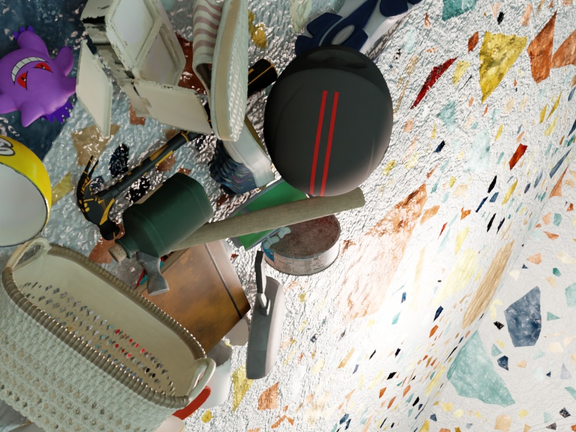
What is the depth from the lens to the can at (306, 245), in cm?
103.4
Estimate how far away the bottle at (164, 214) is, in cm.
77.9
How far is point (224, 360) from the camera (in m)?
1.03
